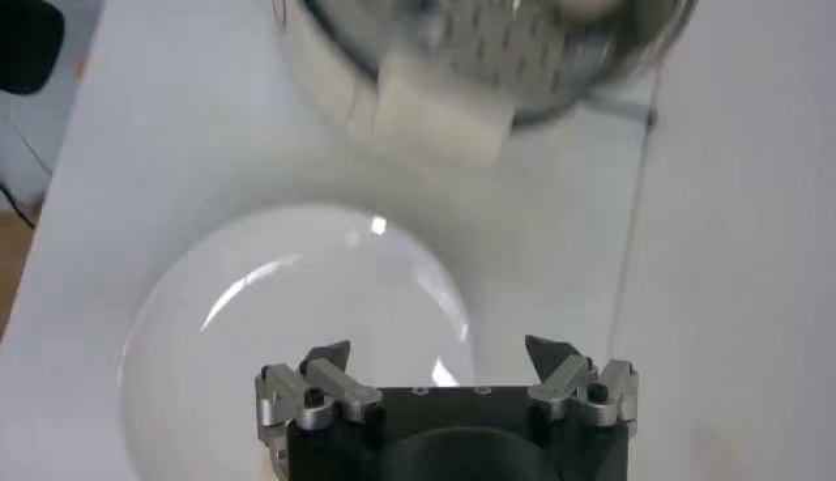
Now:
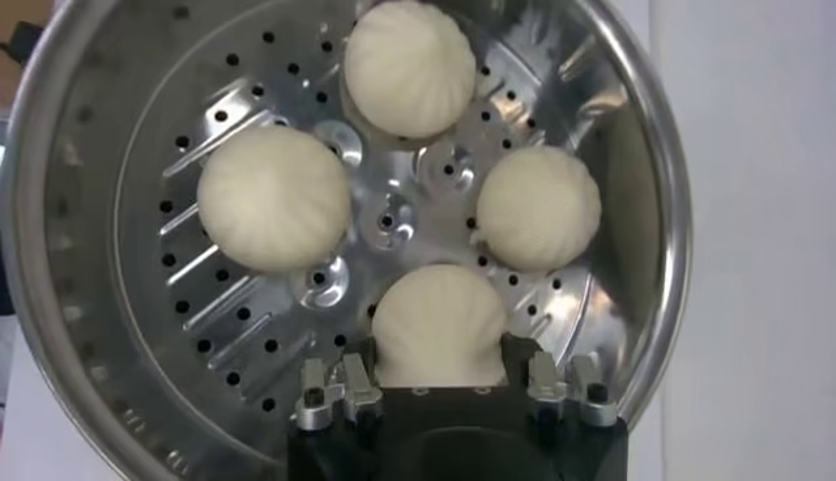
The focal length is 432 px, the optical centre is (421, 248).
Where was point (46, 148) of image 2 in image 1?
out of view
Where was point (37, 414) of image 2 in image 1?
[113, 73]
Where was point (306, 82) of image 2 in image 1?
out of view
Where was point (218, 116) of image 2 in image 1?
out of view
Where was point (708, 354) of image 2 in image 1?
[670, 215]
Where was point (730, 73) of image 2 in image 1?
out of view
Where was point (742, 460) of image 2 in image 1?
[678, 304]
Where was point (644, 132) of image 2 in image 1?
out of view
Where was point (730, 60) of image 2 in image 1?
out of view
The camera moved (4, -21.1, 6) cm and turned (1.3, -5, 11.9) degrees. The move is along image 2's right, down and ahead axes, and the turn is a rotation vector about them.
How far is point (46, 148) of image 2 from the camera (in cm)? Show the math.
Match in image 1: out of view, so can't triangulate
Estimated depth ~ 15.8 cm
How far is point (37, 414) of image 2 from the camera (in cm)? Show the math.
Match in image 1: (113, 73)
Lens distortion: small
Corrected for the turn = (113, 73) rotated by (-1.3, 5, -11.9) degrees = (142, 153)
Shift in y = 153 - 414 = -261 px
Pixels from centre = 153 - 248 = -95 px
Depth = (focal length * move down - pixels from centre * move ahead) / shift = (432 * (-21.1) - (-95) * 6) / (-261) = (-9115.2 - (-570)) / (-261) = -8545.2 / (-261) = 32.7 cm
